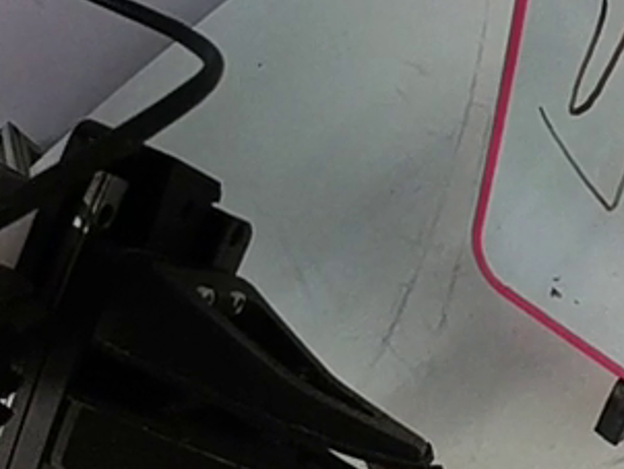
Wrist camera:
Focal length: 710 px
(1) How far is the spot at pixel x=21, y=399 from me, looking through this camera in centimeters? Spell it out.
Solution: Sixteen centimetres
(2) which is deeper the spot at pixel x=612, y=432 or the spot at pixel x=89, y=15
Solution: The spot at pixel x=89, y=15
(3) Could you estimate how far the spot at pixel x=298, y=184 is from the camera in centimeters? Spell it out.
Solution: Forty-eight centimetres
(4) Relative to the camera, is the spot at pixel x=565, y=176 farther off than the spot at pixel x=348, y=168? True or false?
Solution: False
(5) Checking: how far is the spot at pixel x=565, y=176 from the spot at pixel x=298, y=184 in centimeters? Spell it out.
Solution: Twenty-two centimetres
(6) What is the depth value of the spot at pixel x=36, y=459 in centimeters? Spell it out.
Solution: Sixteen centimetres
